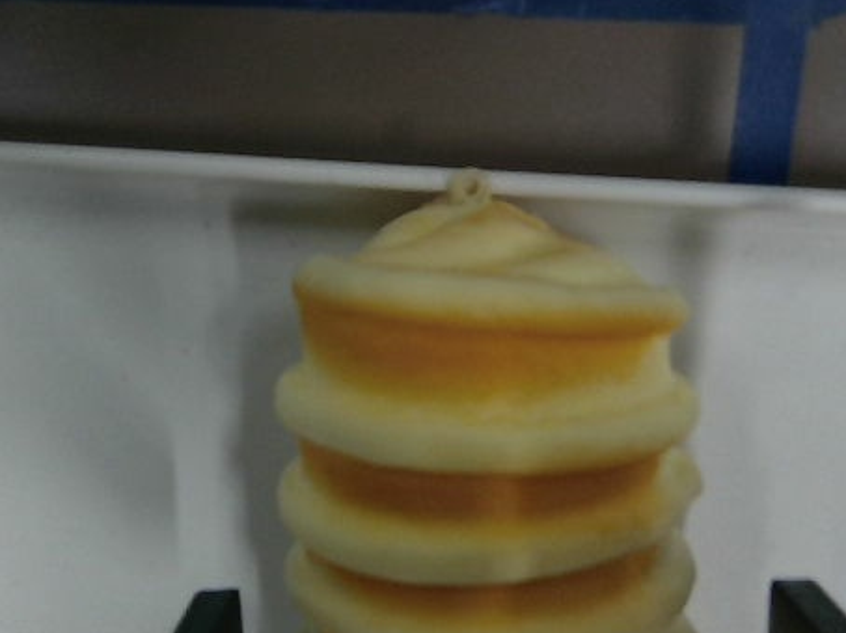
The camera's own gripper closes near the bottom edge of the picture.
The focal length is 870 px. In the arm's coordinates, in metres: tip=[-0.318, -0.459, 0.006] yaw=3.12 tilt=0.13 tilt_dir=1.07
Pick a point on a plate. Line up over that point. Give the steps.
Plate: pixel (66, 321)
Spot straight below the gripper: (499, 603)
Gap right in the image ~ -0.078 m
Gap up in the image ~ 0.053 m
Image right, in the arm's axes = (cos(yaw), sin(yaw)) = (cos(3.12), sin(3.12)) = (-1.000, 0.022)
Image up, in the arm's axes = (-sin(yaw), cos(yaw)) = (-0.022, -1.000)
Move = gap right * image right + gap up * image up = -0.078 * (-1.000, 0.022) + 0.053 * (-0.022, -1.000) = (0.077, -0.055) m
New position = tip + move = (-0.318, -0.459) + (0.077, -0.055) = (-0.241, -0.514) m
Distance to move = sqrt(0.077**2 + (-0.055)**2) = 0.095 m
Lined up to begin with (within 0.02 m)? 0.095 >= 0.02, so no
